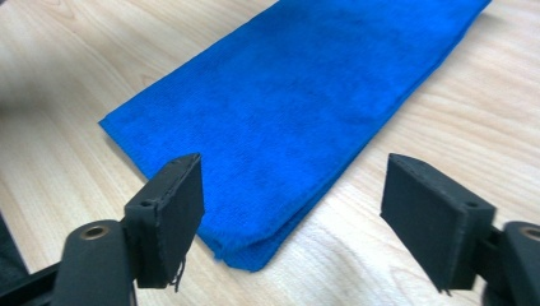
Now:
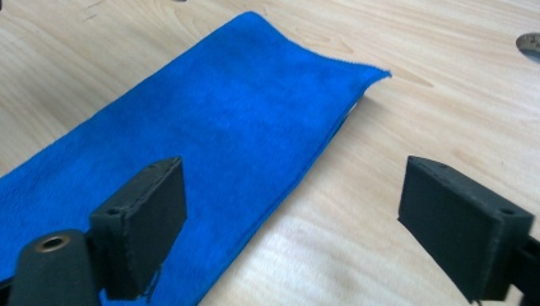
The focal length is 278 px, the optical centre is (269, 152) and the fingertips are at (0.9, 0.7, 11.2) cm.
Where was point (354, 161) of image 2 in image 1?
[481, 59]
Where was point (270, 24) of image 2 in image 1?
out of view
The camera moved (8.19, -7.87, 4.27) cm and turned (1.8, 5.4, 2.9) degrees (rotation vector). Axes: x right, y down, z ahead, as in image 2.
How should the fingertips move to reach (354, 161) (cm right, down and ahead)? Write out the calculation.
Same point in image 1: (481, 59)
Lens distortion: small
With the camera's turn undone = (481, 59) rotated by (-1.8, -5.4, -2.9) degrees = (436, 65)
Shift in y = 65 − 161 = -96 px
Pixels from centre = 65 − 152 = -87 px
Depth = (focal length × move down − pixels from centre × move ahead) ÷ shift = (278 × (-7.87) − (-87) × 4.27) ÷ (-96) = (-2187.86 − (-371.49)) ÷ (-96) = -1816.37 ÷ (-96) = 18.9 cm
Right of the camera = (x − centre x) × depth ÷ focal length = (354 − 269) × 18.9 ÷ 278 = 5.8 cm
Down from the camera = (y − centre y) × depth ÷ focal length = (161 − 152) × 18.9 ÷ 278 = 0.6 cm
Offset = (right, down, depth) − fingertips = (5.8, 0.6, 18.9) − (0.9, 0.7, 11.2) = (4.9, -0.1, 7.7) cm
Between the fingers? no
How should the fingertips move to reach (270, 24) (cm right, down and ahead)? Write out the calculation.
Same point in image 1: out of view, so can't triangulate
Depth by eye ≈ 25.0 cm
Right of the camera = (x − centre x) × depth ÷ focal length = (270 − 269) × 25.0 ÷ 278 = 0.1 cm
Down from the camera = (y − centre y) × depth ÷ focal length = (24 − 152) × 25.0 ÷ 278 = -11.5 cm
Offset = (right, down, depth) − fingertips = (0.1, -11.5, 25.0) − (0.9, 0.7, 11.2) = (-0.8, -12.2, 13.8) cm
Between the fingers? no
